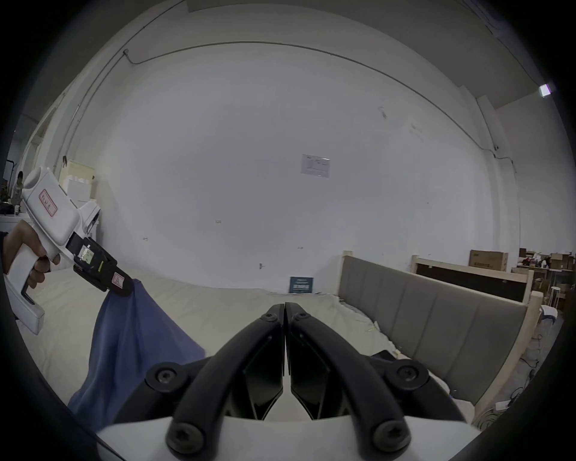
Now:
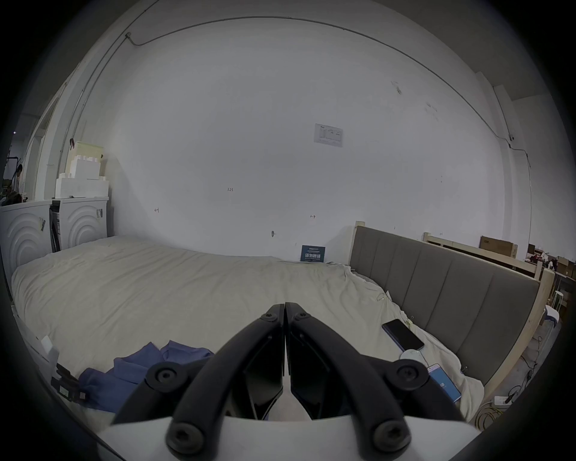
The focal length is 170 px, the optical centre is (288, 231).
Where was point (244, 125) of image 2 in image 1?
[232, 156]
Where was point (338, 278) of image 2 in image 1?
[327, 310]
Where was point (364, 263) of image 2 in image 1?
[351, 294]
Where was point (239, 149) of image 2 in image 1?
[227, 181]
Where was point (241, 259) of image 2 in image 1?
[229, 291]
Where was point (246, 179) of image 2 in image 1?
[233, 211]
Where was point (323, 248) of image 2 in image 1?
[311, 279]
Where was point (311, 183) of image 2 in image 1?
[298, 214]
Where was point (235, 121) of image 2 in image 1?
[223, 151]
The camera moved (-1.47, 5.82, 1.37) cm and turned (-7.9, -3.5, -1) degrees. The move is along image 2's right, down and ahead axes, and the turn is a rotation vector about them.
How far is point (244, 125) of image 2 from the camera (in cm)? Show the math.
Match in image 1: (232, 156)
Lens distortion: too large to triangulate
Estimated depth ≈ 109.4 cm
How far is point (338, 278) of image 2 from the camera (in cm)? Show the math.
Match in image 1: (327, 310)
Lens distortion: too large to triangulate
Estimated depth ≈ 90.1 cm
